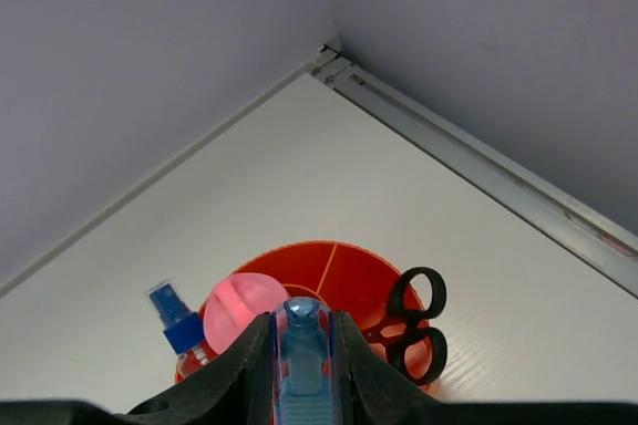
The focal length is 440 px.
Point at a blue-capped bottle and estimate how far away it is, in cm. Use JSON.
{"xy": [174, 313], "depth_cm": 23.9}
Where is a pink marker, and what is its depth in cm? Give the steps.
Location: (238, 309)
Endpoints: (204, 330), (271, 276)
Span in pixels = sqrt((271 - 204)^2 + (330 - 276)^2) = 86 px
True span ≈ 3.8 cm
Depth = focal length * true span / span in pixels = 440 * 3.8 / 86 = 19.4 cm
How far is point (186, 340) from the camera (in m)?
0.240
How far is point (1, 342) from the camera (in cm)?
44.3
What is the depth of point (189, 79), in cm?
48.7
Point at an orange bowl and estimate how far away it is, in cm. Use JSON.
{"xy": [357, 277], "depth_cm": 25.8}
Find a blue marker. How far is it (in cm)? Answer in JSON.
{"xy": [302, 398], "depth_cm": 15.3}
